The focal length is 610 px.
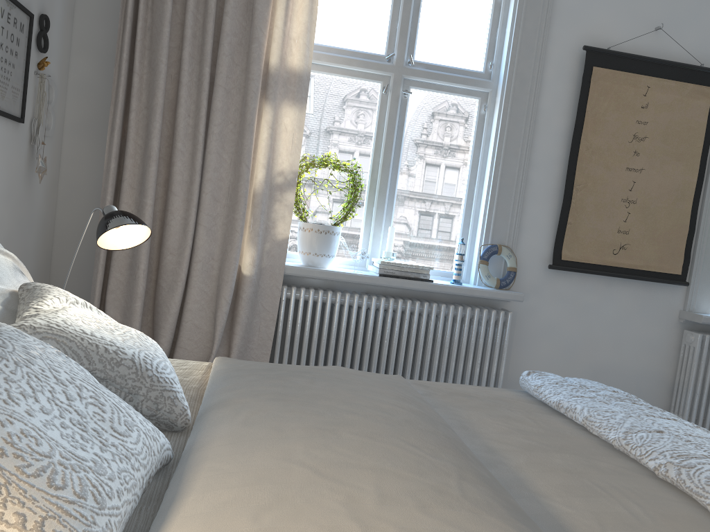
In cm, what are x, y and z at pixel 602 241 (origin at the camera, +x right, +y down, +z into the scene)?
(129, -19, 321)

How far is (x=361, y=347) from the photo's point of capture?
313cm

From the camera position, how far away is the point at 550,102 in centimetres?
313

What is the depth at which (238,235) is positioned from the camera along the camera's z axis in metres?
2.70

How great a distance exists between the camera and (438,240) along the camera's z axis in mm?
3255

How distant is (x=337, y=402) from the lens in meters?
1.20

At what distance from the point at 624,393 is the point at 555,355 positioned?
61.4 inches

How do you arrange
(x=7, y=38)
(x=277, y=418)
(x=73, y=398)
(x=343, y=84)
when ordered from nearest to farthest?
(x=73, y=398)
(x=277, y=418)
(x=7, y=38)
(x=343, y=84)

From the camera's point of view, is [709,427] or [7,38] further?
[709,427]

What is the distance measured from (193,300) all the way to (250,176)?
0.61 m

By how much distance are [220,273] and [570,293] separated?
1.81 m

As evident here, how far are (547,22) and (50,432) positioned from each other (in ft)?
10.1

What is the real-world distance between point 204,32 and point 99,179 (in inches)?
33.4

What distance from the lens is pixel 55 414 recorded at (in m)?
0.74

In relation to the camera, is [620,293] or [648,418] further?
[620,293]

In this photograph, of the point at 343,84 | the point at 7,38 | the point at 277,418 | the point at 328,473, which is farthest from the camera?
the point at 343,84

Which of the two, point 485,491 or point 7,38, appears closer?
point 485,491

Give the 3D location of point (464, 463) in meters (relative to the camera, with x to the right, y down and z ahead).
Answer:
(0.18, 0.30, 1.00)

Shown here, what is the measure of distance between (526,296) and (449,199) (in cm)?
65

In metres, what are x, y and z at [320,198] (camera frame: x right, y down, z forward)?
(-0.18, -0.41, 3.16)

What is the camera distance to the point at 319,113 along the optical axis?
10.2 ft

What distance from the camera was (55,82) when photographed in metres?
2.70

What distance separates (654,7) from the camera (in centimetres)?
316
